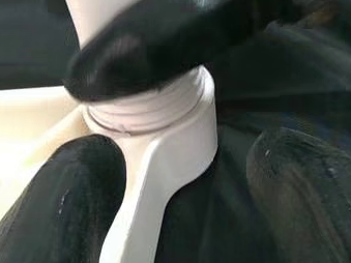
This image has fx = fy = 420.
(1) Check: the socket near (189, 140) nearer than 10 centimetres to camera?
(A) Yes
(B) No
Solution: (B)
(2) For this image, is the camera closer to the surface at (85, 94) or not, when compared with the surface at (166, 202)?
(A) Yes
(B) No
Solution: (A)
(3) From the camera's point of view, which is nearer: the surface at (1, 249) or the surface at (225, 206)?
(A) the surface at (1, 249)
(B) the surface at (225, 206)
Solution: (A)
